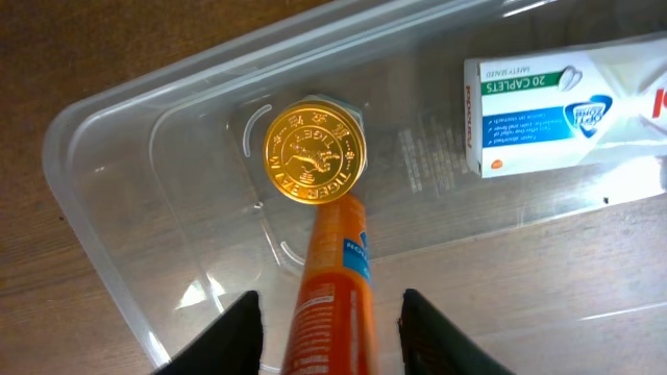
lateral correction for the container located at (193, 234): Left.
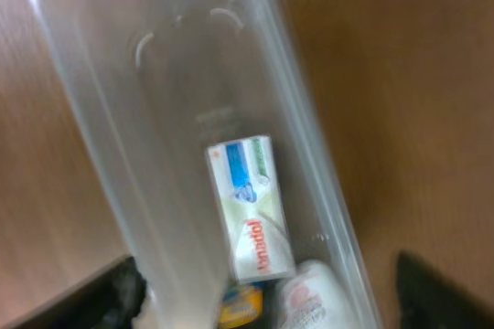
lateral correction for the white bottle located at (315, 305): Right.
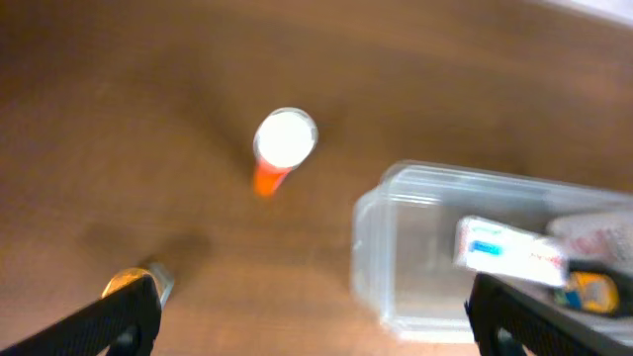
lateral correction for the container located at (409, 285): Right.
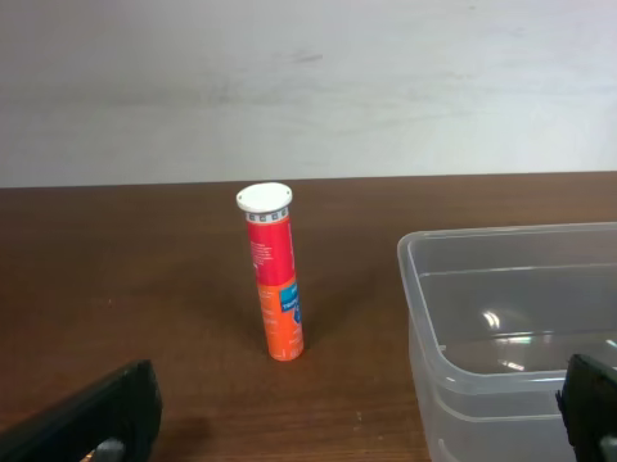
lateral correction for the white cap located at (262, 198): Left.
